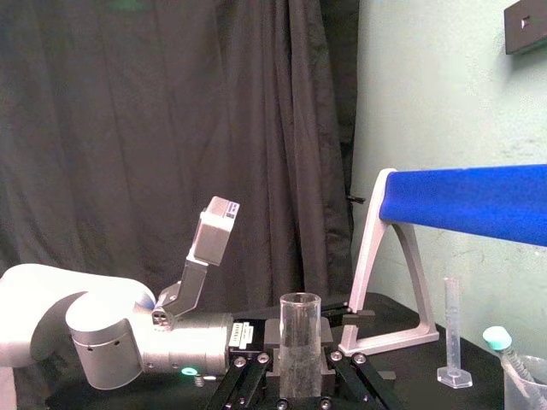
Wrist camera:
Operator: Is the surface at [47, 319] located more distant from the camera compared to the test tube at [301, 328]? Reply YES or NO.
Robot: YES
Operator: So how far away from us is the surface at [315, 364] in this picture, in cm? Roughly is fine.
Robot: 14cm
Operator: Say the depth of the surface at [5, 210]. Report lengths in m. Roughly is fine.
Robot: 1.14m
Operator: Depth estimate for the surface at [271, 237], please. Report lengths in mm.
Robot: 1031mm
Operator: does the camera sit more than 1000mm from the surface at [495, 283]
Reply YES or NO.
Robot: NO
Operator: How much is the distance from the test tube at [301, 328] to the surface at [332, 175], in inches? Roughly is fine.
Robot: 30in
